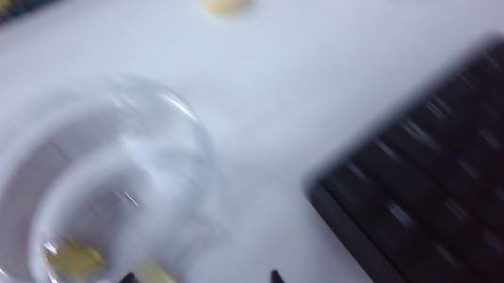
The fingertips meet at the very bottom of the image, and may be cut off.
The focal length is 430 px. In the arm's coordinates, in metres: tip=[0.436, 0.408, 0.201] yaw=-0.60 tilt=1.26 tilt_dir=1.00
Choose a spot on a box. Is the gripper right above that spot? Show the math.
Box: pixel (91, 188)
Where the gripper would land: below the image
Error right in the image ≈ -0.088 m
Error up in the image ≈ 0.089 m
Image right, in the arm's axes = (cos(yaw), sin(yaw)) = (cos(-0.60), sin(-0.60)) = (0.825, -0.565)
Image up, in the arm's axes = (-sin(yaw), cos(yaw)) = (0.565, 0.825)
Move = error right * image right + error up * image up = -0.088 * (0.825, -0.565) + 0.089 * (0.565, 0.825) = (-0.022, 0.123) m
New position = tip + move = (0.436, 0.408) + (-0.022, 0.123) = (0.414, 0.531) m
Distance to move = sqrt((-0.022)^2 + 0.123^2) = 0.125 m
Lined up (within 0.02 m)? 0.125 >= 0.02, so no
